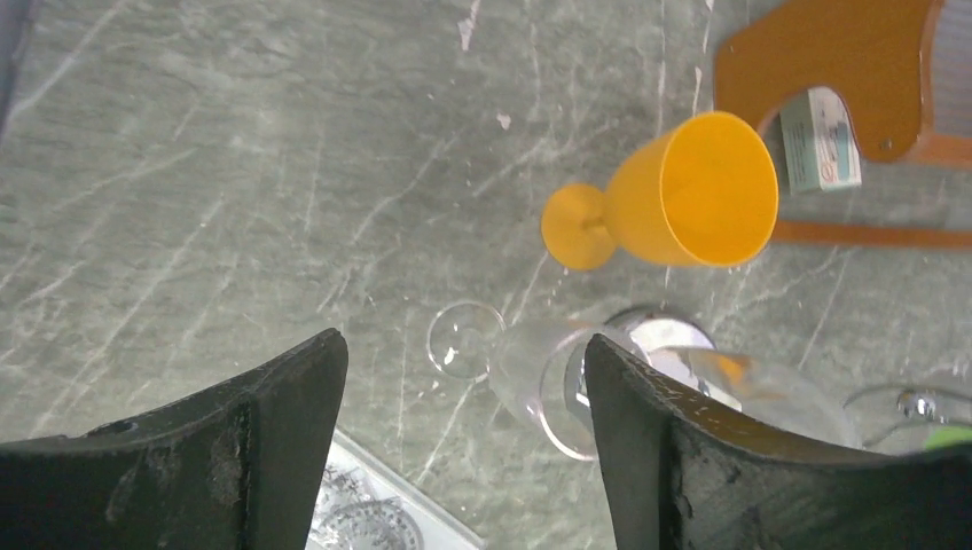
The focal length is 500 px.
gripper aperture needed for the orange cup at (687, 205)? Answer: Approximately 3 inches.
Looking at this photo, is the small box at (818, 140) or the orange cup at (687, 205) farther from where the picture was taken? Answer: The small box is further away.
In the actual world, the small box at (818, 140) is how far from the orange cup at (687, 205)? Answer: Estimated: 8 inches.
